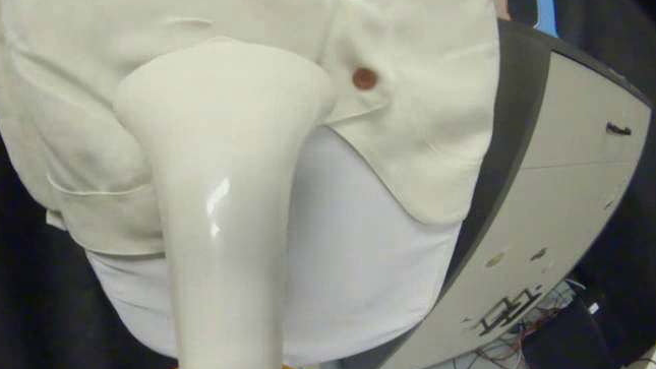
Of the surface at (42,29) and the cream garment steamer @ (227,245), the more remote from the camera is the surface at (42,29).
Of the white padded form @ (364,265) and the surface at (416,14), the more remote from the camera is the white padded form @ (364,265).
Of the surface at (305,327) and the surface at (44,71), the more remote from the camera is the surface at (305,327).
